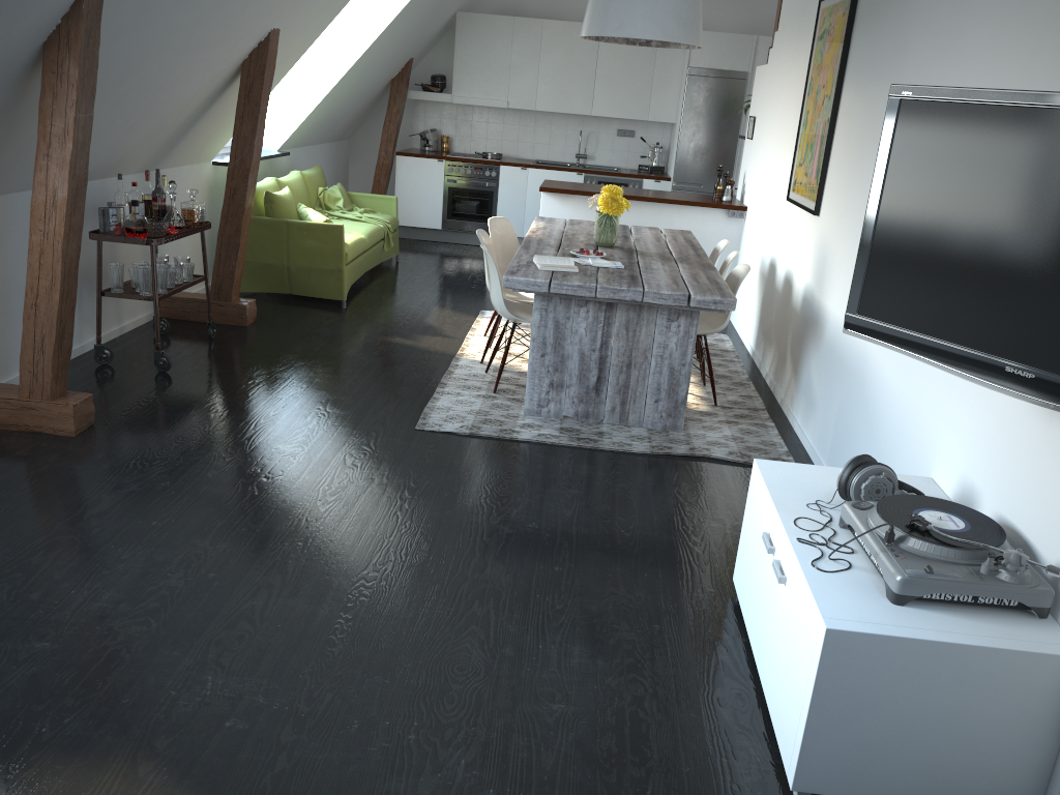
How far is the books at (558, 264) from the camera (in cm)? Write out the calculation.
Opposite edges: (533, 262), (576, 265)
Actual size ≈ 22.2 cm
Size in pixels = √((576 − 533)² + (265 − 262)²) = 43 px
Focal length ≈ 920 px
Distance from the camera = focal length × actual size ÷ size in pixels = 920 × 22.2 ÷ 43 = 475.0 cm
